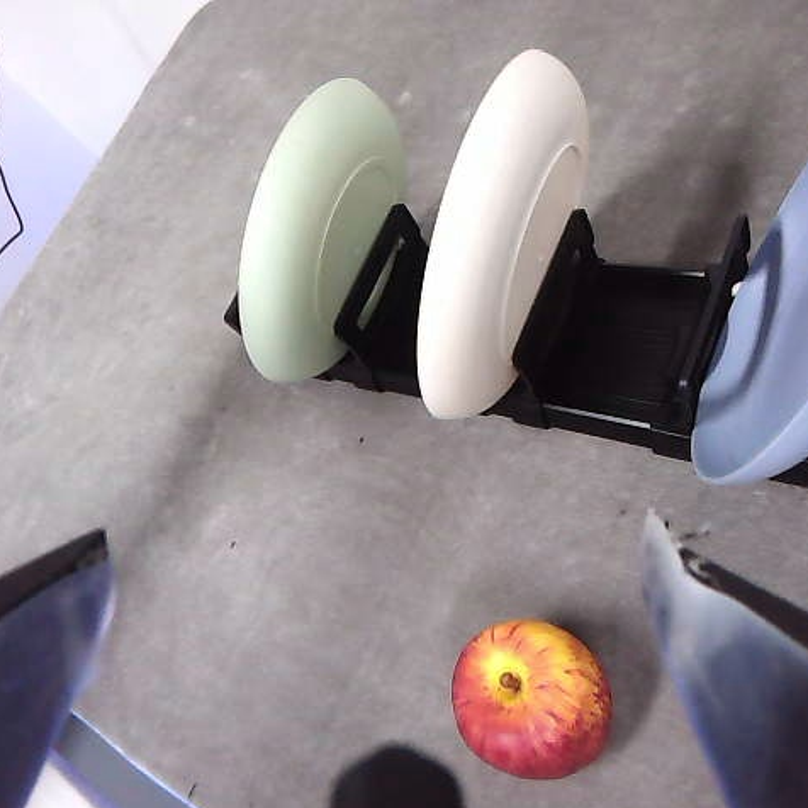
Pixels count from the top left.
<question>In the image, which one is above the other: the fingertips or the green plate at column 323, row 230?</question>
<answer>The green plate at column 323, row 230.</answer>
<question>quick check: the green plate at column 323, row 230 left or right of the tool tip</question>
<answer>Left.</answer>
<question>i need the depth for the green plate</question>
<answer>~0.446 meters.</answer>
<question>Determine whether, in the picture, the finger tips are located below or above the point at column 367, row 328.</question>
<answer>Below.</answer>
